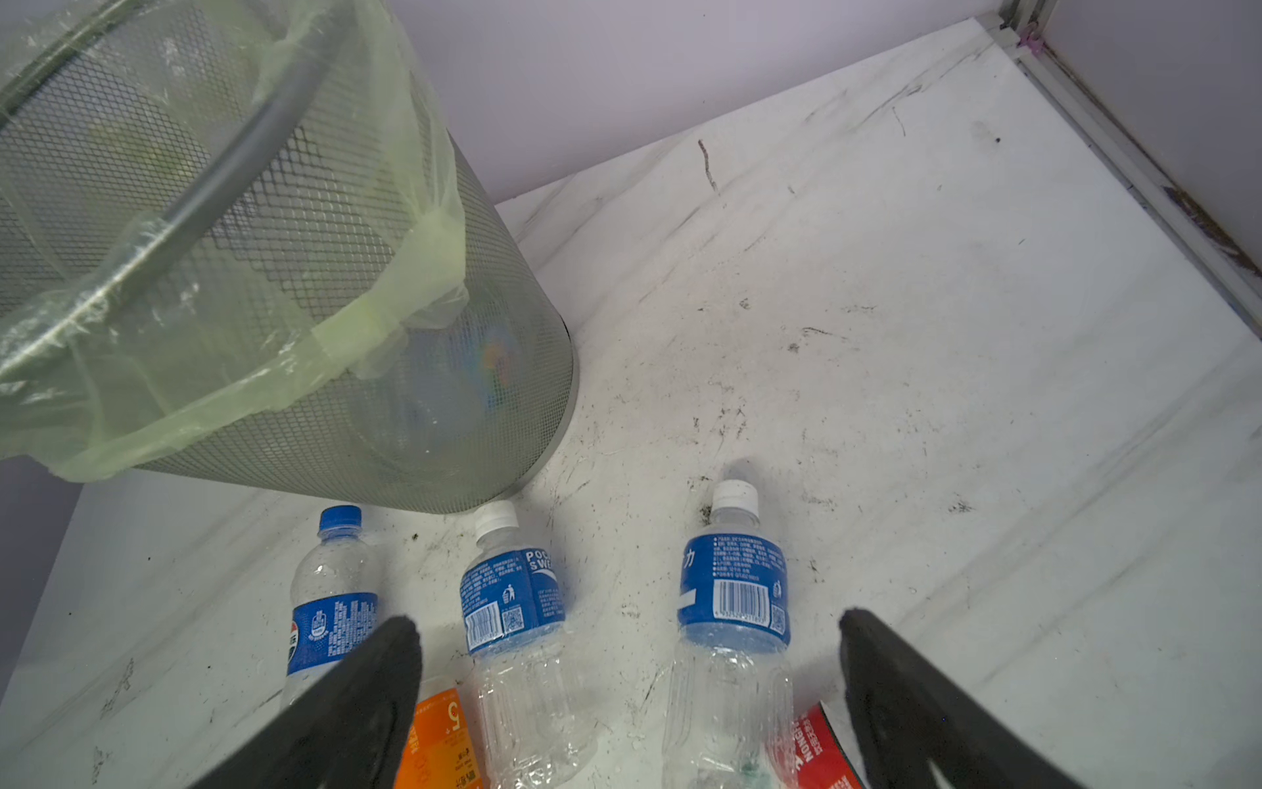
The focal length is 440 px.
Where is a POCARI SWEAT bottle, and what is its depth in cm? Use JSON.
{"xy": [729, 705], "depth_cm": 22.9}
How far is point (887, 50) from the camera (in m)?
0.44
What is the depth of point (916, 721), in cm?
7.0
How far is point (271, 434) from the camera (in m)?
0.19
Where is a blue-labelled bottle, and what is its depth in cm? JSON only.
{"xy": [339, 571], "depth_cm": 33.9}
